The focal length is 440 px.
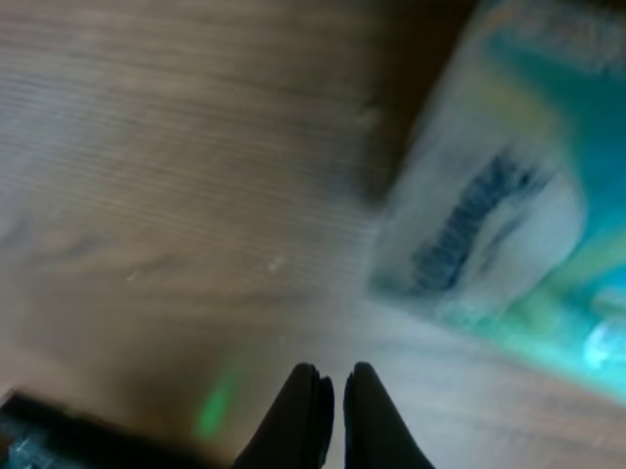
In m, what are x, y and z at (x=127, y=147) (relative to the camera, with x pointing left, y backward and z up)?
(0.050, -0.120, 0.024)

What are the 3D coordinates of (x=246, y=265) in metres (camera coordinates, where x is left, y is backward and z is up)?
(0.020, -0.137, -0.010)

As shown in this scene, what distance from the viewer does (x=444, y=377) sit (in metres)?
0.140

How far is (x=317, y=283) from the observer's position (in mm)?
131

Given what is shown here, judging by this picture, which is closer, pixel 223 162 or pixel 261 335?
pixel 223 162

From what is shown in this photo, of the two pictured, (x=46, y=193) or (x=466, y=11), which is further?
(x=46, y=193)

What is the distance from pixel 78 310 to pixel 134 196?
10.0 cm

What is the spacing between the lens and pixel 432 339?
0.424ft

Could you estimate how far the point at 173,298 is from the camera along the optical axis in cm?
16.5

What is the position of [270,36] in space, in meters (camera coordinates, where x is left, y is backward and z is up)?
(0.008, -0.086, 0.039)

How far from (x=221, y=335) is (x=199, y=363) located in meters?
0.033

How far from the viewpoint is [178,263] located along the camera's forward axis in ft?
0.487

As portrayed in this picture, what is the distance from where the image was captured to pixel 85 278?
180 millimetres

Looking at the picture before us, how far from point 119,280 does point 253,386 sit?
7.2cm

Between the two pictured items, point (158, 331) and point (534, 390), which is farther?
point (158, 331)

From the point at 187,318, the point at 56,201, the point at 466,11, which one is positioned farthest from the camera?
the point at 187,318

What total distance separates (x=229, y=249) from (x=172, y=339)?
76mm

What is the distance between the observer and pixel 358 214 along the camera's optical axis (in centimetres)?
10.8

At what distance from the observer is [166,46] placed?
0.095 metres

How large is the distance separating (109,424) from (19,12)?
0.953 ft

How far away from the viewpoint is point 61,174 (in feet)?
0.455

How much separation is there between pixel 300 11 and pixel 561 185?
54 millimetres

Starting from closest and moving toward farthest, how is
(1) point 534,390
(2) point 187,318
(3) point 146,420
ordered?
(1) point 534,390 → (2) point 187,318 → (3) point 146,420
